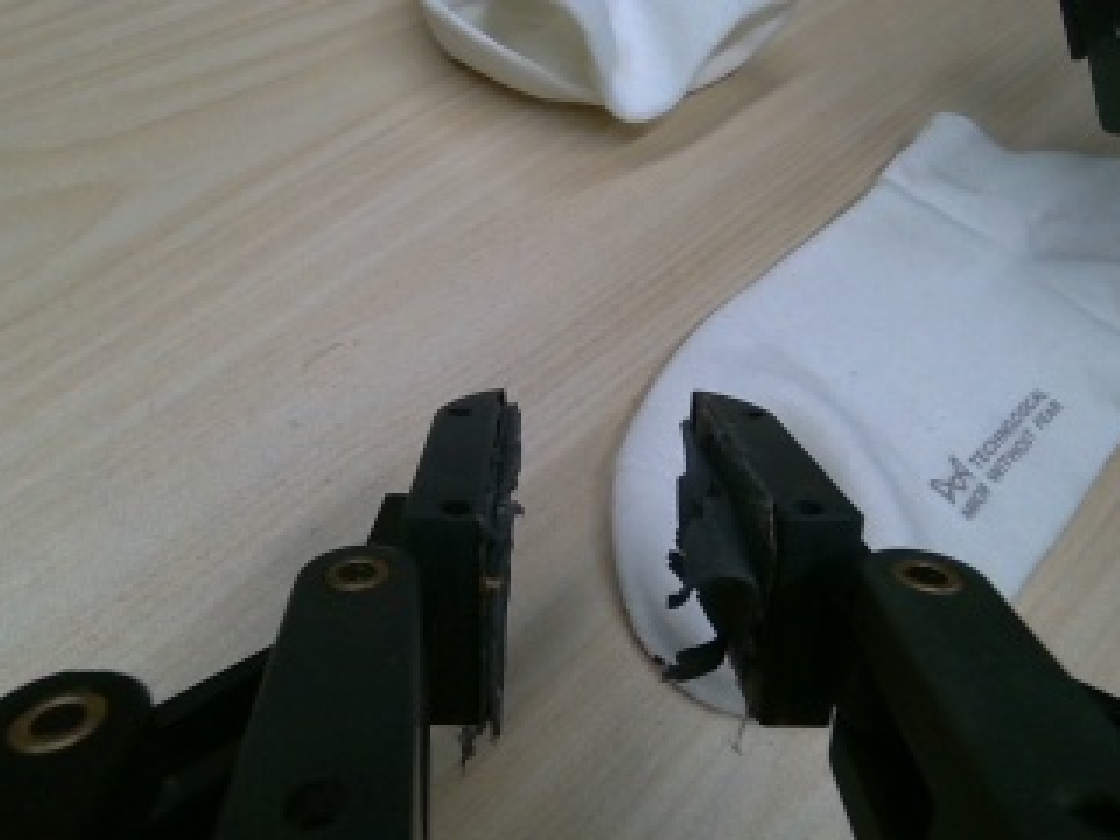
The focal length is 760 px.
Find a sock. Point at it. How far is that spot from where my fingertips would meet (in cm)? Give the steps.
Where the fingertips would meet: at (600, 470), depth ≈ 11.4 cm
Sock: at (950, 369), depth ≈ 17.2 cm
Forward = object depth − fingertip depth = 17.2 − 11.4 = 5.8 cm
Right of the fingertips ≈ 8.5 cm
Down from the fingertips ≈ -1.9 cm
Distance = √(forward² + right² + down²) = √(5.8² + 8.5² + (-1.9)²) = 10.5 cm
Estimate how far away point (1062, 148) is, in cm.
22.2
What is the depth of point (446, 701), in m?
0.075
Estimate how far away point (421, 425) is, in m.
0.145
